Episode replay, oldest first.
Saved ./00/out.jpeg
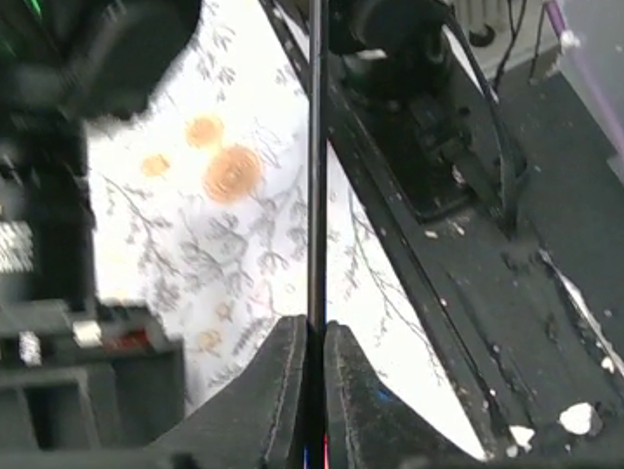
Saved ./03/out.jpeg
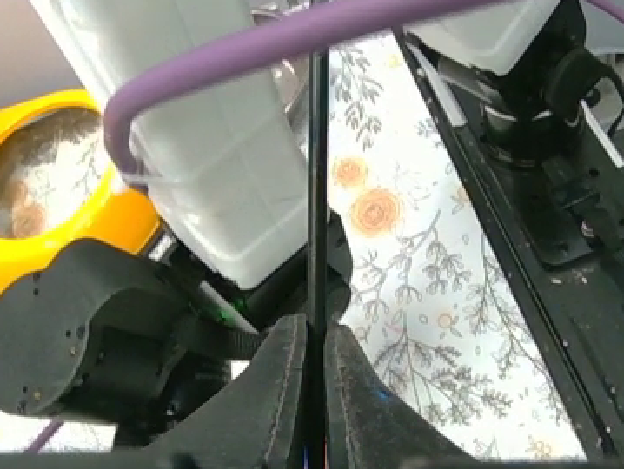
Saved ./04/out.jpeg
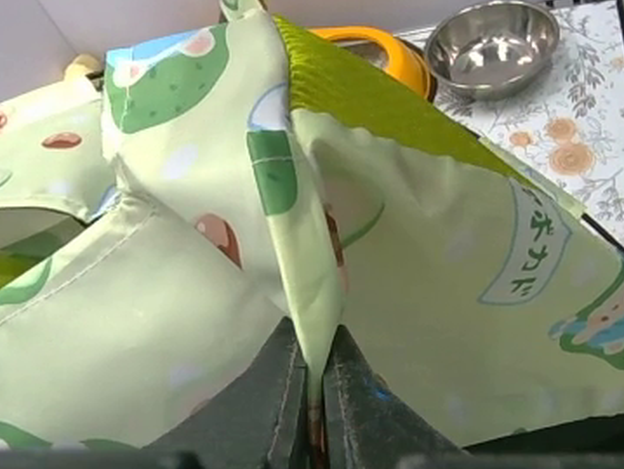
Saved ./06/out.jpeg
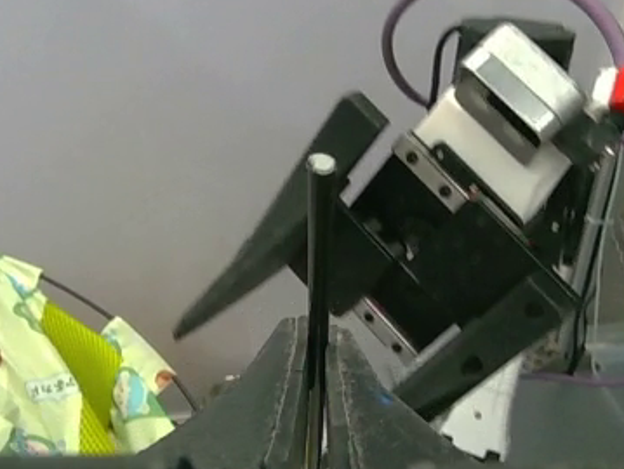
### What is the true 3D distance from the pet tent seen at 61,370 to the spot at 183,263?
30.5 cm.

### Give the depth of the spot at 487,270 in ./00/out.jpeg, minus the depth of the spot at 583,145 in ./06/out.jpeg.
13.3 cm.

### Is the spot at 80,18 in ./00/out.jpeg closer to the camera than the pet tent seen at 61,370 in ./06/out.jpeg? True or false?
True.

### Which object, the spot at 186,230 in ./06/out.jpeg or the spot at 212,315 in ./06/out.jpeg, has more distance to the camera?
The spot at 186,230 in ./06/out.jpeg.

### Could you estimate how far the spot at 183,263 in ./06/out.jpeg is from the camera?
82.6 cm.

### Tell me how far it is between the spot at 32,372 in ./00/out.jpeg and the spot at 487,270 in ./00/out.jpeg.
23.8 cm.

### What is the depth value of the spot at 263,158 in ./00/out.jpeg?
43.0 cm.

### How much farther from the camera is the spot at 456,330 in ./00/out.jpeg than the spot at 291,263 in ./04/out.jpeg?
24.2 cm.

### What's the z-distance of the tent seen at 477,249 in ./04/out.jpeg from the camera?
16.9 cm.

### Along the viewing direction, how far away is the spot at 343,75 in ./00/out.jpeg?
42.1 cm.

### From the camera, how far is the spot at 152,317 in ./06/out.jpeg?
85.7 cm.

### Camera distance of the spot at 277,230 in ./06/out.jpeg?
28.6 cm.

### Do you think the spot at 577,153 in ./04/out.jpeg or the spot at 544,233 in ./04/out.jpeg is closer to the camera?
The spot at 544,233 in ./04/out.jpeg.

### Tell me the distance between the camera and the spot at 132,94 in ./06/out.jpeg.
70.5 cm.

